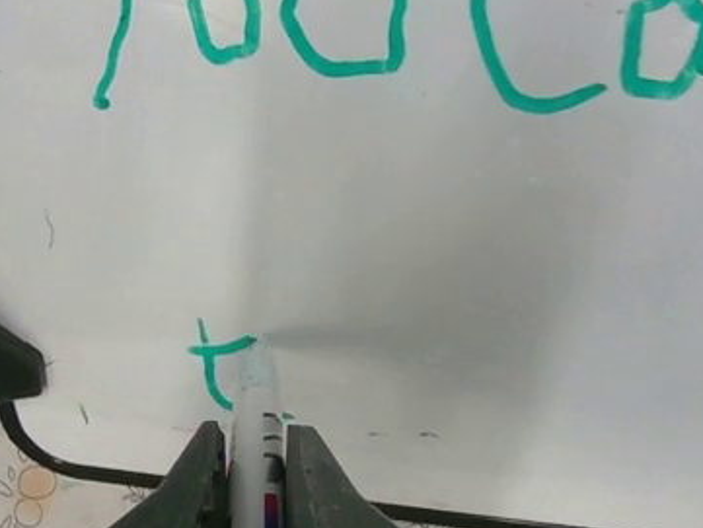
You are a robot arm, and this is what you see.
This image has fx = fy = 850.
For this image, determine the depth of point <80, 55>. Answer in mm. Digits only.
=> 171
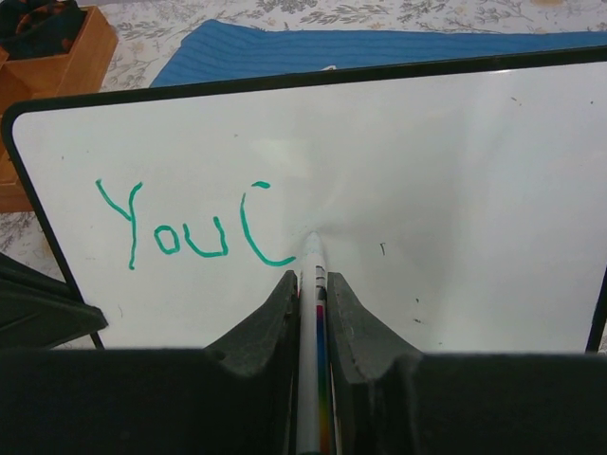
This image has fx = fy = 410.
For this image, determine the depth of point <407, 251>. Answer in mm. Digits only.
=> 209
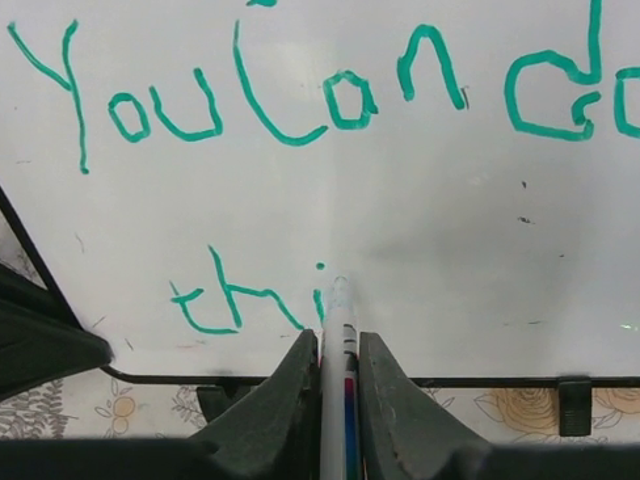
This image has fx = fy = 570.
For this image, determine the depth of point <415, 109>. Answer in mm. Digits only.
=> 176
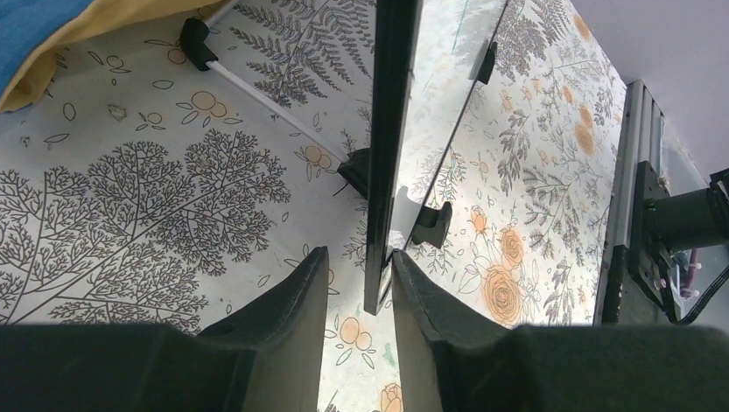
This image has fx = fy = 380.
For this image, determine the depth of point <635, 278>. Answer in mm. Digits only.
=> 378
